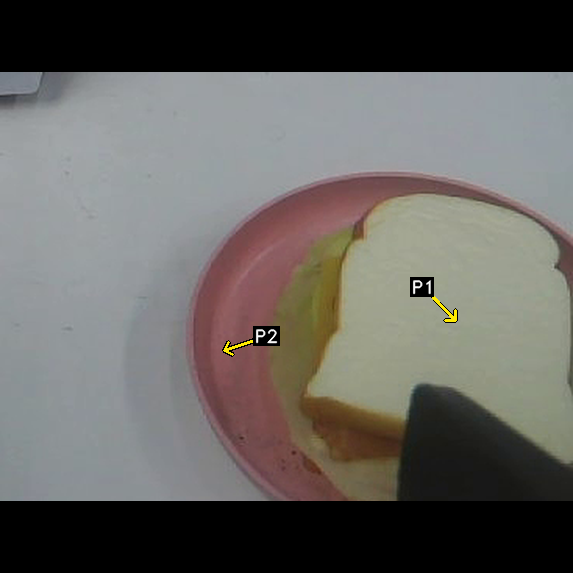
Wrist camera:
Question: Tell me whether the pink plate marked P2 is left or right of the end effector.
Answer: right

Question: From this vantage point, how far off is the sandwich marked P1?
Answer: It's about 13.7 inches away.

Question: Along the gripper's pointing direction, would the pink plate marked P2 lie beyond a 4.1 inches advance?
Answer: yes

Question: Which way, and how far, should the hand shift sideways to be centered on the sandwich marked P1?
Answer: Around 5.1 inches to the right.

